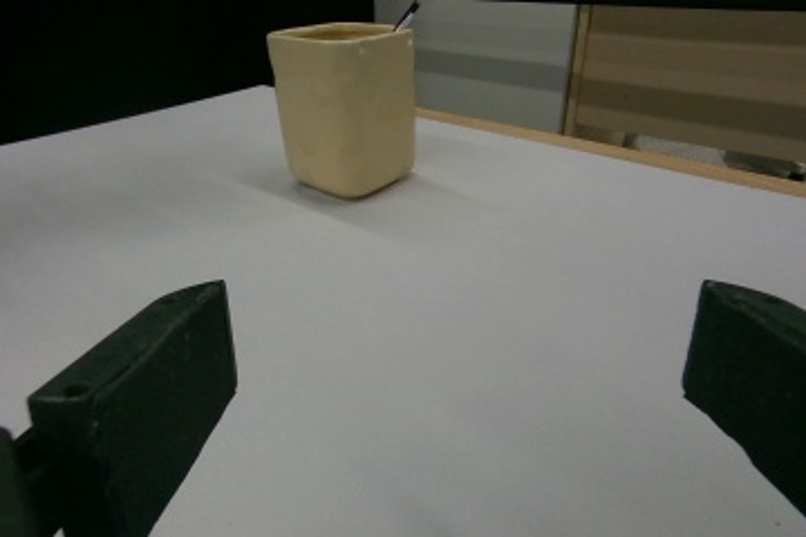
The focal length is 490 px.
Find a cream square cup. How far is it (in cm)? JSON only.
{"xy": [341, 61], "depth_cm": 30.1}
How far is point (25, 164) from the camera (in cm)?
44.7
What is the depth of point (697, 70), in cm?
124.5
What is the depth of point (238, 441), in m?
0.183
